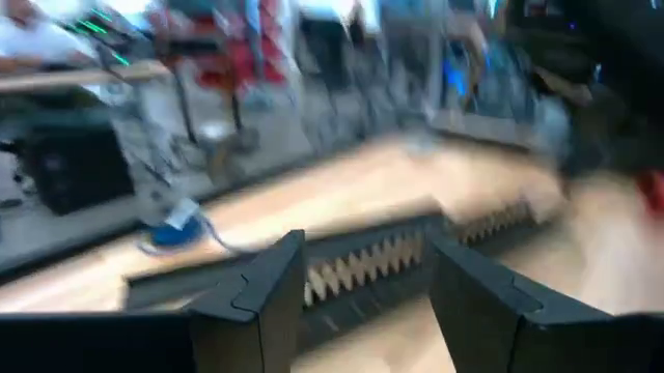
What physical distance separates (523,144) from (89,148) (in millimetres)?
2484

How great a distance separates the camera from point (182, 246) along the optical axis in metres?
0.399

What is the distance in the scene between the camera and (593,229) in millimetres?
394

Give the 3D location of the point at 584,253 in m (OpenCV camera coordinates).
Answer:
(0.269, 0.068, 0.358)

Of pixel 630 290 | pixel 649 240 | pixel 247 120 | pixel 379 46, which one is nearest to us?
pixel 630 290

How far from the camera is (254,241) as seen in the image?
40.2 cm

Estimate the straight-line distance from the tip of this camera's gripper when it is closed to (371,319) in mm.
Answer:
205

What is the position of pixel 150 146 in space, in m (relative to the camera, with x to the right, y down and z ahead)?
(-1.515, -0.361, 2.752)

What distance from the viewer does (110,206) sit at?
2.156m

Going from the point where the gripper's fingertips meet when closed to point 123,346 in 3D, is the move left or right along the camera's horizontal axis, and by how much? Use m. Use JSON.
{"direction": "left", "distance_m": 0.032}

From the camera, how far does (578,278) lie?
1.067 ft

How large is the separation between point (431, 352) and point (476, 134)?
54.4 cm

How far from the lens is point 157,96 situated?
115.91 inches

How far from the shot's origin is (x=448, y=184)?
51.2 centimetres

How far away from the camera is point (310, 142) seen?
299.5cm

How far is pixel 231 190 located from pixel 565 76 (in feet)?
1.457

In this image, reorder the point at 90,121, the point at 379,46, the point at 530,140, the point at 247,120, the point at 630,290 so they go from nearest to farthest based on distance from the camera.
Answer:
the point at 630,290
the point at 530,140
the point at 90,121
the point at 379,46
the point at 247,120

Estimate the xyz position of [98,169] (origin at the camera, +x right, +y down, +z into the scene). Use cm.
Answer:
(-157.9, -14.0, 221.8)

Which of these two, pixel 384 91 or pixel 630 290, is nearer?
pixel 630 290

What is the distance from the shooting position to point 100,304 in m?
0.319

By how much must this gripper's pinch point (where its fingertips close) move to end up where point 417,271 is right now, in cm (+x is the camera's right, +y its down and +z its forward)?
(7.2, 6.2, 22.3)

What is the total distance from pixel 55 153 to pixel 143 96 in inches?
34.14

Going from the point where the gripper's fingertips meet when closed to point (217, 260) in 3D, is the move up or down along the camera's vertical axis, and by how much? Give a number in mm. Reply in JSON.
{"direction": "down", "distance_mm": 59}

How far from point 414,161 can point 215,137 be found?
273.6cm

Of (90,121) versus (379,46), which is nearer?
(90,121)

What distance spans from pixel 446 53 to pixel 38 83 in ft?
8.109

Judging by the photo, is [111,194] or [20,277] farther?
[111,194]
